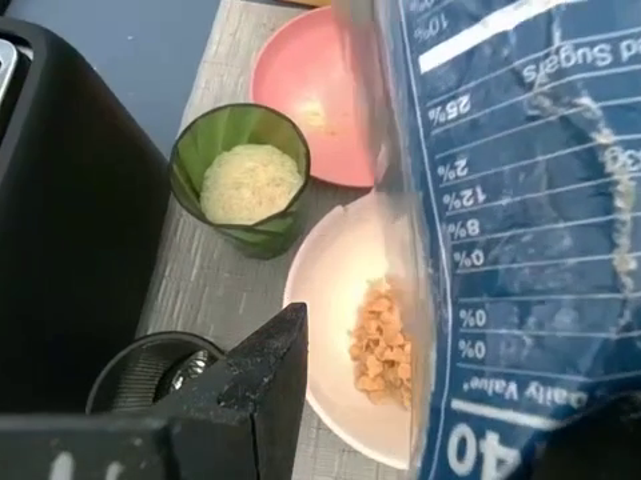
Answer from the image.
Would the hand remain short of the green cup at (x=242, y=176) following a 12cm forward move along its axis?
yes

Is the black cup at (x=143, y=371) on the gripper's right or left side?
left

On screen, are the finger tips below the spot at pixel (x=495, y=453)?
no

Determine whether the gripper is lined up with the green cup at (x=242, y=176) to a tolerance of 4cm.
no

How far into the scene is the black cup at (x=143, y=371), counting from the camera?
26.4cm

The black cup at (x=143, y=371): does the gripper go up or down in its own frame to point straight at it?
down

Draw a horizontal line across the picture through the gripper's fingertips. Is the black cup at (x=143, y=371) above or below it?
below

